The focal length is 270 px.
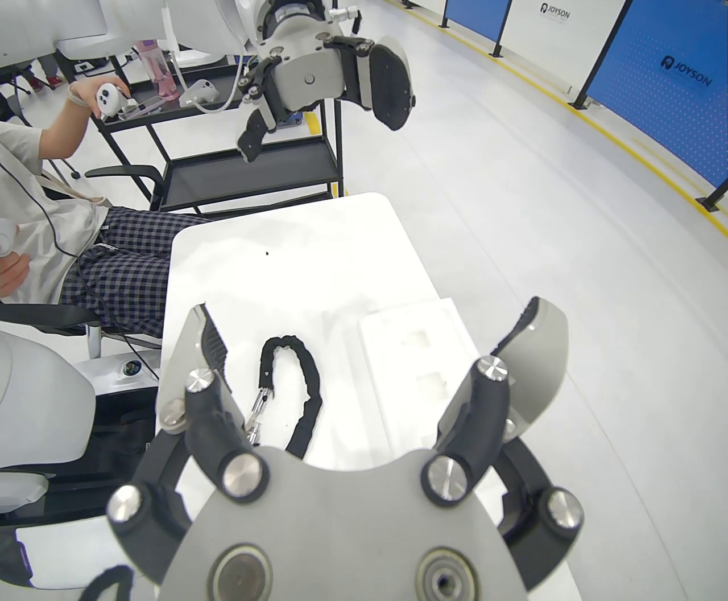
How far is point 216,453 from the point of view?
0.066 m

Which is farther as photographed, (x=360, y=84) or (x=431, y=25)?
(x=431, y=25)

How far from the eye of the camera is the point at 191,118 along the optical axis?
227.2 cm

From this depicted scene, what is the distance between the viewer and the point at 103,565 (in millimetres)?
552

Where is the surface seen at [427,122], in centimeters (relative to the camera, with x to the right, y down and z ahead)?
(59.9, -133.3, 210.3)

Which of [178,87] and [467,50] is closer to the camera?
[178,87]

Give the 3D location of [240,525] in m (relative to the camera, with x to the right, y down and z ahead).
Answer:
(-0.022, 0.046, 0.051)

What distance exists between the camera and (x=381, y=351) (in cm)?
50.6

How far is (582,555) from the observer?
2.485ft

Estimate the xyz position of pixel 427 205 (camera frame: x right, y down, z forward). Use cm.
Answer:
(44.6, -50.3, 160.6)

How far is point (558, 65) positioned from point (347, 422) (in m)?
3.690

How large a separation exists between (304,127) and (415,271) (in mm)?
1935

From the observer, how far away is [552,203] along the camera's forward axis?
63.77 inches

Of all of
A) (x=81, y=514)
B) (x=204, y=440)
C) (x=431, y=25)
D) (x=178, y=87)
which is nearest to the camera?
(x=204, y=440)

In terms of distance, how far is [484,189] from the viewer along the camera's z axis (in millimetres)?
1686

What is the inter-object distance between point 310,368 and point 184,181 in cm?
109.5

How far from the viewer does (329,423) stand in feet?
1.566

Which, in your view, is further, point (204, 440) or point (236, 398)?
point (236, 398)

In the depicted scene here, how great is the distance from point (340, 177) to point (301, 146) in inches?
12.43

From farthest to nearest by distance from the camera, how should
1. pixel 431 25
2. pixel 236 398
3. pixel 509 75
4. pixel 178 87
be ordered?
pixel 431 25, pixel 509 75, pixel 178 87, pixel 236 398

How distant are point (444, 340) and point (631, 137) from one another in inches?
118.58

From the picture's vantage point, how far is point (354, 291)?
2.023 ft

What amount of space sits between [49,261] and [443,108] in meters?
2.650
